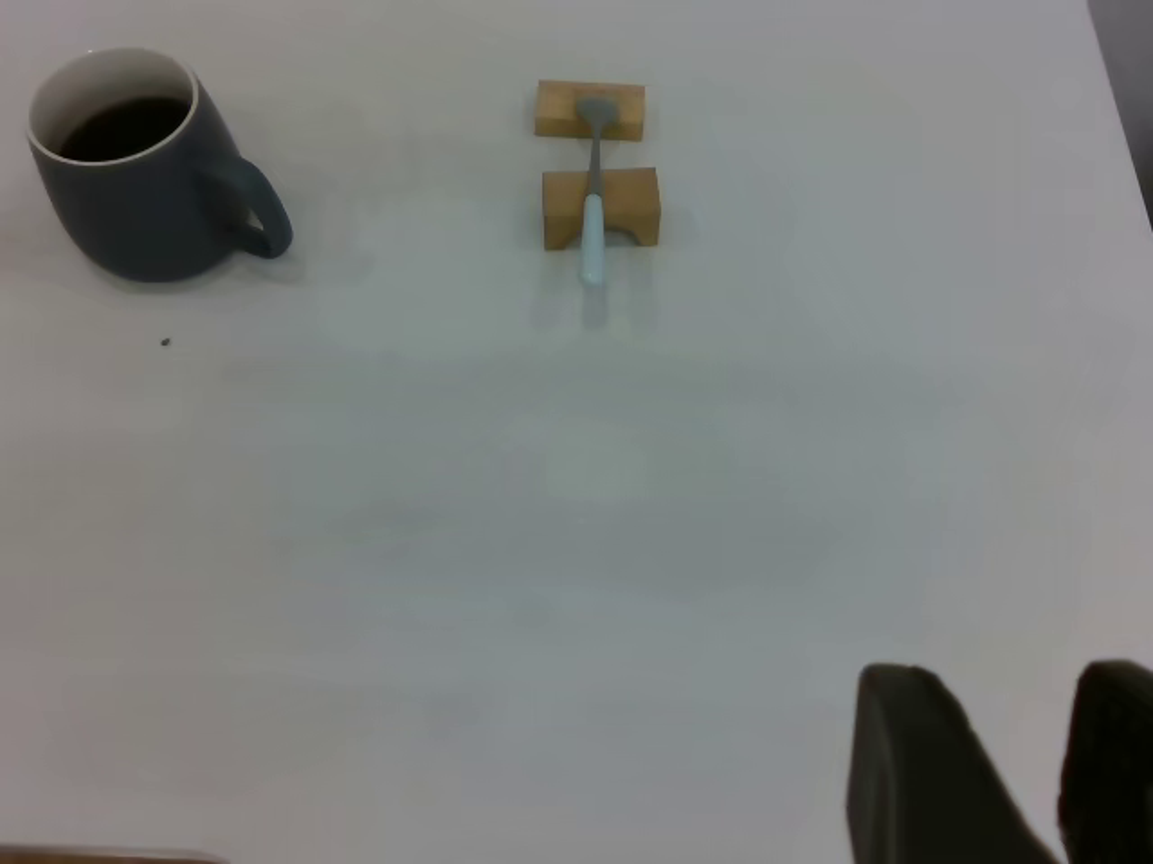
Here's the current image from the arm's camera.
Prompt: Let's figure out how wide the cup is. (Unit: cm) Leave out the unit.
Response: 9.5

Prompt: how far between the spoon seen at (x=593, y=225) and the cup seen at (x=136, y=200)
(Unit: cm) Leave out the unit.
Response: 21.9

